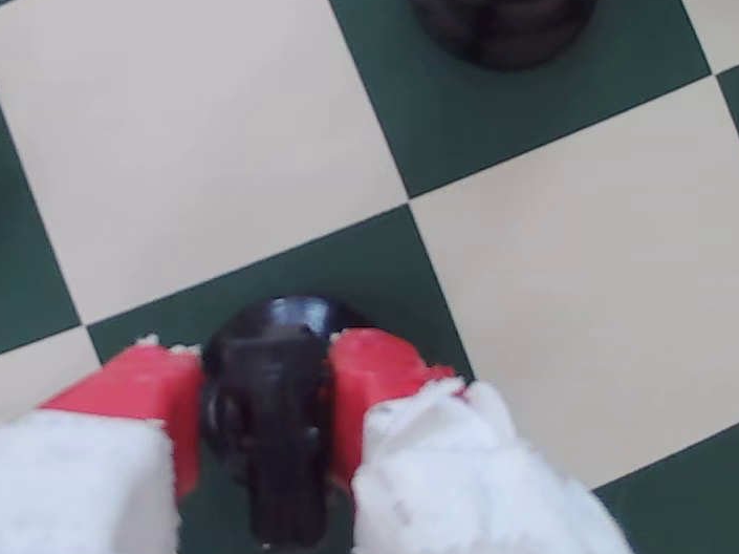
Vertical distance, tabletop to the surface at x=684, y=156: 0 centimeters
